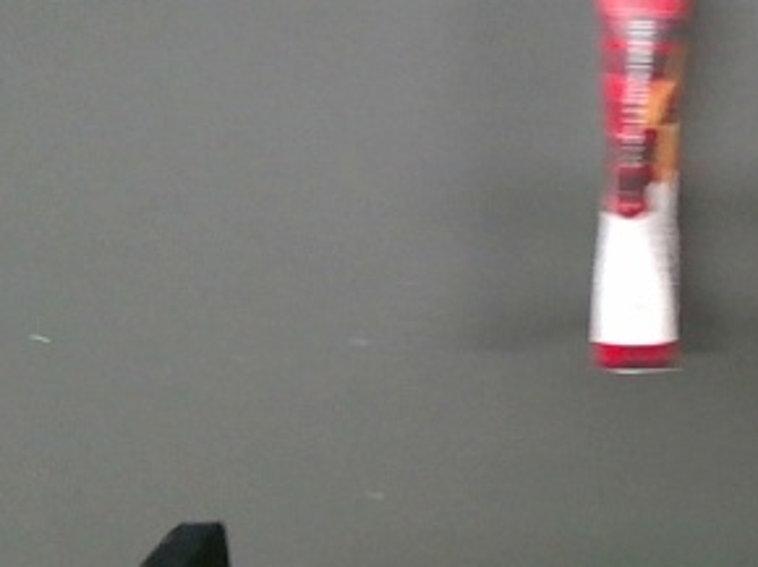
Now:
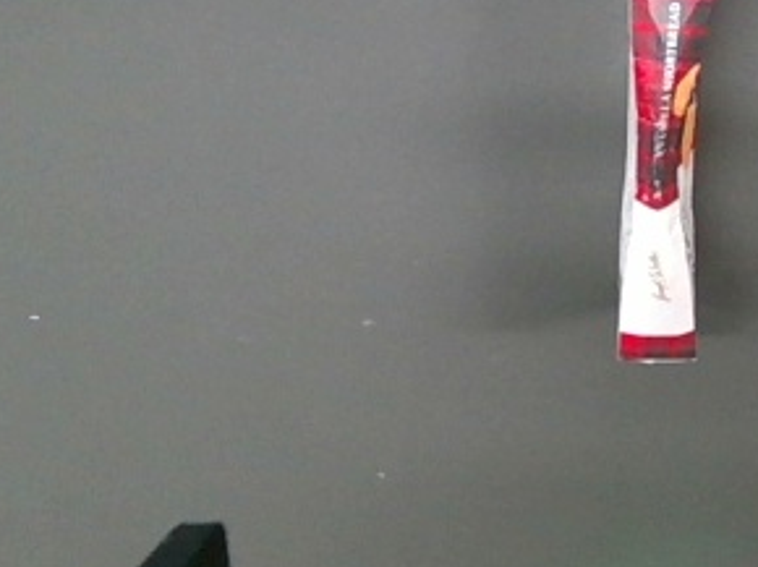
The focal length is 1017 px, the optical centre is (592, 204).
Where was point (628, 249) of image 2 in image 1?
[603, 258]
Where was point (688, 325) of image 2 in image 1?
[668, 335]
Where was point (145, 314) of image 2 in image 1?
[145, 335]
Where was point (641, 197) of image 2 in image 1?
[614, 208]
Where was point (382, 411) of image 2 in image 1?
[375, 430]
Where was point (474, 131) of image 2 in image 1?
[461, 154]
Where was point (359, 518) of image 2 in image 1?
[353, 538]
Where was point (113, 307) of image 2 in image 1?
[115, 328]
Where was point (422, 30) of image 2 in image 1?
[410, 56]
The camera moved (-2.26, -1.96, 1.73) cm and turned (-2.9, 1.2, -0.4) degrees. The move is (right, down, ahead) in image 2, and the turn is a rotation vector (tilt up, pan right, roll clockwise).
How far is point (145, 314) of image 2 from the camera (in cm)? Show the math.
Same point in image 1: (145, 335)
Lens distortion: small
Corrected for the turn = (145, 335) rotated by (2.9, -1.2, 0.4) degrees = (121, 281)
Parallax in y = 281 - 314 = -33 px
Pixels from centre = 281 - 204 = 77 px
Depth = (focal length * move down - pixels from centre * move ahead) / parallax = (1017 * (-1.96) - 77 * 1.73) / (-33) = (-1993.32 - 133.21) / (-33) = -2126.53 / (-33) = 64.4 cm
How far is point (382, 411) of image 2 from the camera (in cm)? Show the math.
Same point in image 1: (375, 430)
Lens distortion: small
Corrected for the turn = (375, 430) rotated by (2.9, -1.2, 0.4) degrees = (353, 376)
Parallax in y = 376 - 411 = -35 px
Pixels from centre = 376 - 204 = 172 px
Depth = (focal length * move down - pixels from centre * move ahead) / parallax = (1017 * (-1.96) - 172 * 1.73) / (-35) = (-1993.32 - 297.56) / (-35) = -2290.88 / (-35) = 65.5 cm
